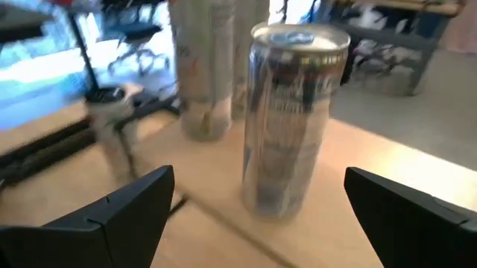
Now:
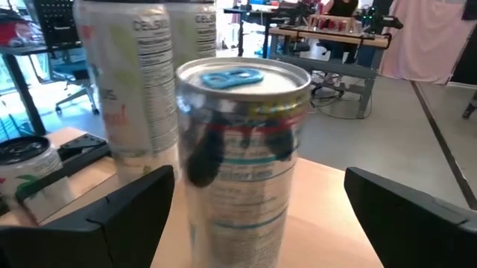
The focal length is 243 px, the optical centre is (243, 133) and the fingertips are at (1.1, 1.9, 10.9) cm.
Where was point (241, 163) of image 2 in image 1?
[293, 101]
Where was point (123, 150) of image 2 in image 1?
[190, 99]
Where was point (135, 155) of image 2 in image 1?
[199, 103]
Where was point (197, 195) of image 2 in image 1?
[256, 123]
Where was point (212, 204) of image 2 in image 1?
[266, 130]
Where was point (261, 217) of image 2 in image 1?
[302, 144]
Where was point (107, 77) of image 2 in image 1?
[184, 36]
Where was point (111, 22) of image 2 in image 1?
out of view
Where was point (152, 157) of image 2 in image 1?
[211, 106]
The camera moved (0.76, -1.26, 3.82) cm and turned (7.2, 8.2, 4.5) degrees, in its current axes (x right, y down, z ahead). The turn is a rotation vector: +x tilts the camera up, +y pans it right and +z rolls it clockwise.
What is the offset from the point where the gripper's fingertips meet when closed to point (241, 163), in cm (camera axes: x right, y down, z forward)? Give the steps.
Same point in image 1: (293, 101)
Lens distortion: small
With the camera's turn undone = (293, 101) rotated by (-7.2, -8.2, -4.5) degrees = (256, 130)
Parallax in y = 130 - 163 = -33 px
Pixels from centre = 130 - 133 = -3 px
Depth = (focal length · move down - pixels from centre · move ahead) / parallax = (243 · (-1.26) - (-3) · 3.82) / (-33) = (-306.18 - (-11.46)) / (-33) = -294.72 / (-33) = 8.9 cm
Right of the camera = (x - centre x) · depth / focal length = (241 - 243) · 8.9 / 243 = -0.1 cm
Down from the camera = (y - centre y) · depth / focal length = (163 - 133) · 8.9 / 243 = 1.1 cm
From the fingertips = (right, down, depth) - fingertips = (-0.1, 1.1, 8.9) - (1.1, 1.9, 10.9) = (-1.2, -0.8, -2.0) cm
Between the fingers? maybe
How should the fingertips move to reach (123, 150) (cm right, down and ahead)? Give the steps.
Same point in image 1: (190, 99)
Lens distortion: small
With the camera's turn undone = (190, 99) rotated by (-7.2, -8.2, -4.5) degrees = (151, 135)
Parallax in x = 151 - 123 = 28 px
Pixels from centre = 151 - 243 = -92 px
Depth = (focal length · move right - pixels from centre · move ahead) / parallax = (243 · 0.76 - (-92) · 3.82) / 28 = (184.68 - (-351.44)) / 28 = 536.12 / 28 = 19.1 cm
Right of the camera = (x - centre x) · depth / focal length = (123 - 243) · 19.1 / 243 = -9.4 cm
Down from the camera = (y - centre y) · depth / focal length = (150 - 133) · 19.1 / 243 = 1.3 cm
From the fingertips = (right, down, depth) - fingertips = (-9.4, 1.3, 19.1) - (1.1, 1.9, 10.9) = (-10.5, -0.6, 8.2) cm
Between the fingers? no
